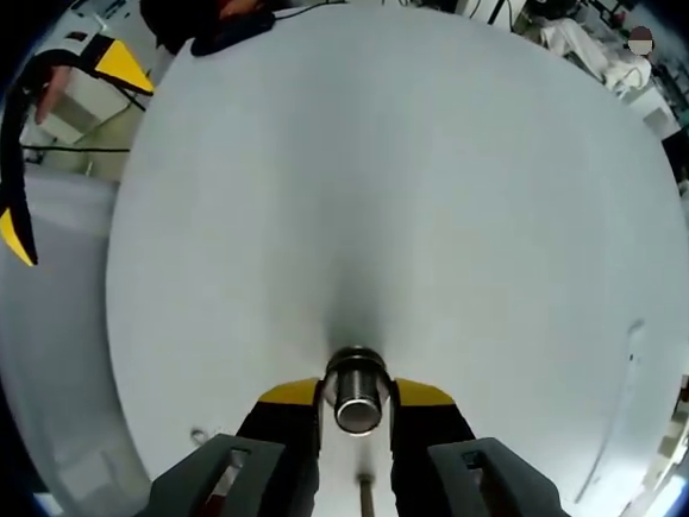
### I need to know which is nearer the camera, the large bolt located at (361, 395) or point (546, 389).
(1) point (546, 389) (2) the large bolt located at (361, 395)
2

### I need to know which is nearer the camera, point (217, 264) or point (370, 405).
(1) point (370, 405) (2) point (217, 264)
1

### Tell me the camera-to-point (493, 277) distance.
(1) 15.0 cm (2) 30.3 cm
1

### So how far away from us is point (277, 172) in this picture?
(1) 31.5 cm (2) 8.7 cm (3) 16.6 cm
3

